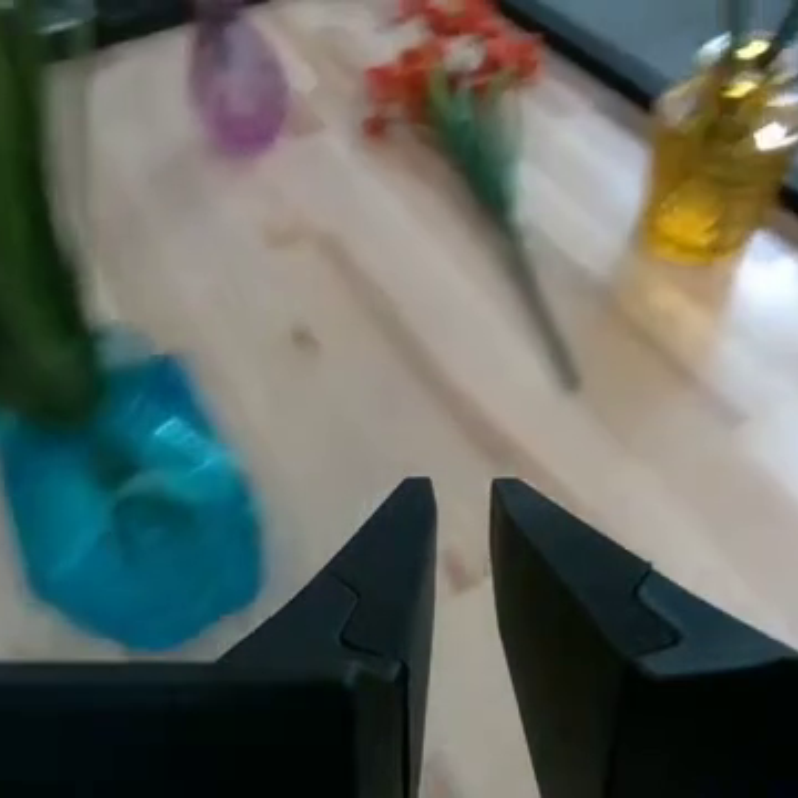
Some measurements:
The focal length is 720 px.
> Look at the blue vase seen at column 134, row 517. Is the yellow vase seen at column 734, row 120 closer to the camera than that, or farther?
farther
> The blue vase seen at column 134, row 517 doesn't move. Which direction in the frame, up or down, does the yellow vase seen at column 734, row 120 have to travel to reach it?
down
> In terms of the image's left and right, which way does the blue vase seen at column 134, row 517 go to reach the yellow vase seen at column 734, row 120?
right
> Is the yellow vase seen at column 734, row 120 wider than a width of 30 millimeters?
Yes.
